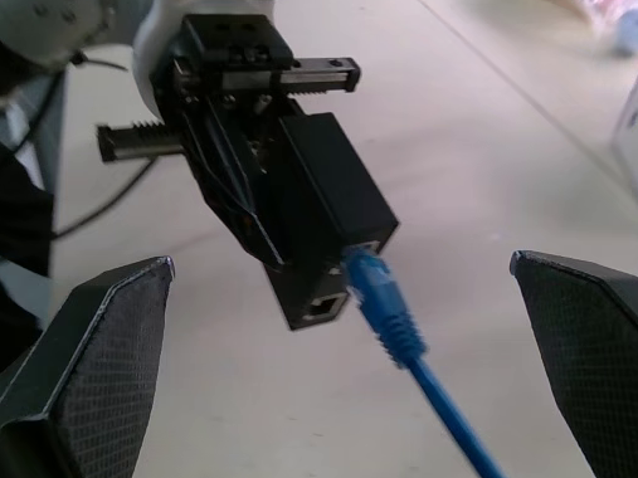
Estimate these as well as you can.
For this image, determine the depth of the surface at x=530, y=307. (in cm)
around 9.8 cm
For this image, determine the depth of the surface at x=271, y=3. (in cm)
around 18.5 cm
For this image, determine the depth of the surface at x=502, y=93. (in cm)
around 42.0 cm
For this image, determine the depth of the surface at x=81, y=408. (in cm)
around 6.1 cm
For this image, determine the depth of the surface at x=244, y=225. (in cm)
around 14.8 cm
